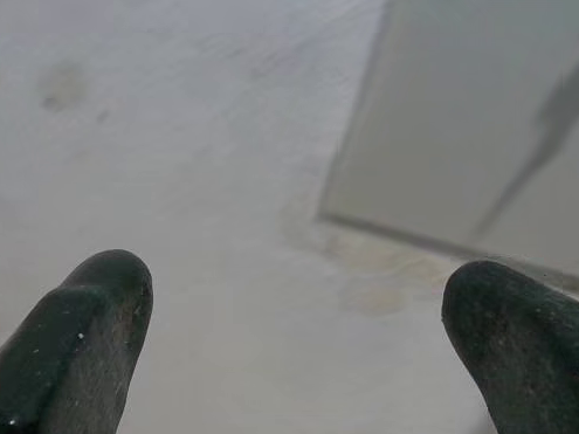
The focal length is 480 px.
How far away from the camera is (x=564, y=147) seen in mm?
235

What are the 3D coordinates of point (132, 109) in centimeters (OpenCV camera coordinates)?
(-7.8, -5.3, 23.8)

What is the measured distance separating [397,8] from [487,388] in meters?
0.179

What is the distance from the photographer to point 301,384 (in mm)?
299

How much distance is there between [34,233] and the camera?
0.866 feet

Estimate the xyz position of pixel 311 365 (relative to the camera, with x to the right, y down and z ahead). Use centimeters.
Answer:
(1.4, 9.2, 29.3)

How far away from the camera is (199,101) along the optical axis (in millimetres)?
235

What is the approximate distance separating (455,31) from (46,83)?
0.194 metres

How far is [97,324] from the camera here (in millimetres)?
69

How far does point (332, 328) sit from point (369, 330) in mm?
21

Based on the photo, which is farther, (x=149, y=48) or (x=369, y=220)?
(x=369, y=220)

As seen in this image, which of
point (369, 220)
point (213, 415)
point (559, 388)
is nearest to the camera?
point (559, 388)

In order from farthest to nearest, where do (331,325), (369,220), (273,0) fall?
1. (331,325)
2. (369,220)
3. (273,0)

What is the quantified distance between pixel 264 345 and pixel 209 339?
0.111 feet

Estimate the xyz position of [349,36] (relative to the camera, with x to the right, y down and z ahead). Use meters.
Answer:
(0.027, -0.081, 0.222)

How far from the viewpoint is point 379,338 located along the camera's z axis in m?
0.284

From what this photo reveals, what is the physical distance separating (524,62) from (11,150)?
25.5cm

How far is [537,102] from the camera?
22.8 cm

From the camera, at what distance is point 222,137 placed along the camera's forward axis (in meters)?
0.242

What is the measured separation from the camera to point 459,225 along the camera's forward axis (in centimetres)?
25.3

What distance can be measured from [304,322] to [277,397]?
6.0cm

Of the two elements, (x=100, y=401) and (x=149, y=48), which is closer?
(x=100, y=401)
